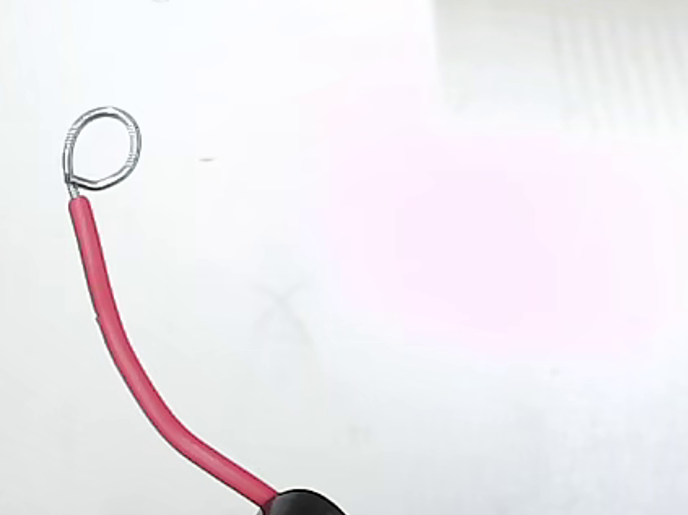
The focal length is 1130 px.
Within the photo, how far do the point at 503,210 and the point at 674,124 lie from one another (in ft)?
0.171

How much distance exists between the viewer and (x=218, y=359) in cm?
25.1

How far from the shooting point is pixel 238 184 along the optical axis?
0.890ft

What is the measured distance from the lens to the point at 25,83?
0.288m

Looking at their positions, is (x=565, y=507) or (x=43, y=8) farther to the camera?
(x=43, y=8)

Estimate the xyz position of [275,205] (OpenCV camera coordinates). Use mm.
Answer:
(-16, -12, 268)

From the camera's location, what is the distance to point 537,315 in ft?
0.823

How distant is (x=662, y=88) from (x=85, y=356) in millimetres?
159

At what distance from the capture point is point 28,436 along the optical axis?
0.245 m

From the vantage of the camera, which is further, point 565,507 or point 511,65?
point 511,65

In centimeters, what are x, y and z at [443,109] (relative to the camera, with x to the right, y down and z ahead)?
(2.4, -3.7, 27.8)

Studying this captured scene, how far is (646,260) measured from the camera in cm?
25.6

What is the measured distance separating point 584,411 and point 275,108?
0.354ft

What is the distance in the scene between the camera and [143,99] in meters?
0.284

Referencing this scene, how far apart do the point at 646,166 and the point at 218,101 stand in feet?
0.356

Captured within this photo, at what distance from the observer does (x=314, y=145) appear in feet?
0.902

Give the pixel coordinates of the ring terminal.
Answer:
(103, 150)
